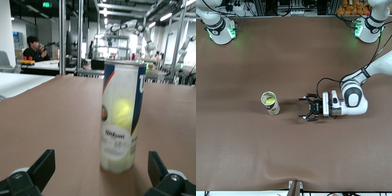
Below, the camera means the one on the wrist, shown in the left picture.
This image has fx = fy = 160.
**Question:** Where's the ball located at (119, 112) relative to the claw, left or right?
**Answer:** Right

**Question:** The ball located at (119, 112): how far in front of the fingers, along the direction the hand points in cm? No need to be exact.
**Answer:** Approximately 11 cm

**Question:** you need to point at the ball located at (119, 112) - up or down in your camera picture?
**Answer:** Up

